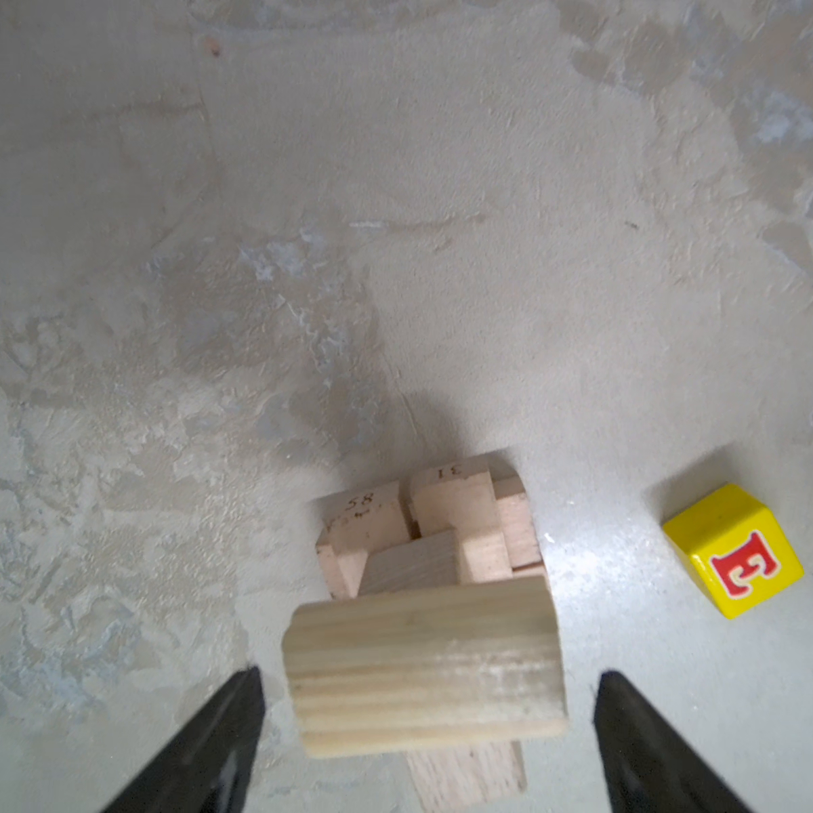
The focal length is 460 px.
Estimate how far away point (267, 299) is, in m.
0.157
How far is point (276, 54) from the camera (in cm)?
14.2
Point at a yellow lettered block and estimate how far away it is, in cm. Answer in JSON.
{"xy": [736, 554], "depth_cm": 14.7}
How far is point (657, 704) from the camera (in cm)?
18.2
